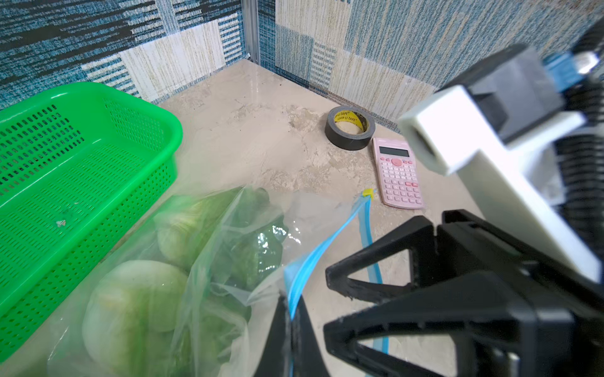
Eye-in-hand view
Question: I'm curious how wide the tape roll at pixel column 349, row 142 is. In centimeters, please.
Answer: 10.3 cm

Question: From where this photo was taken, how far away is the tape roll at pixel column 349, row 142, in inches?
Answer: 17.5 in

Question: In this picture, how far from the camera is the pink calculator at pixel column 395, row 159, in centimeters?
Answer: 43.9 cm

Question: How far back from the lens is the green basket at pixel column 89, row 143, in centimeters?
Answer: 40.3 cm

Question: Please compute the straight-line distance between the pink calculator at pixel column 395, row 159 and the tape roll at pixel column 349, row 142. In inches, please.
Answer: 4.0 in

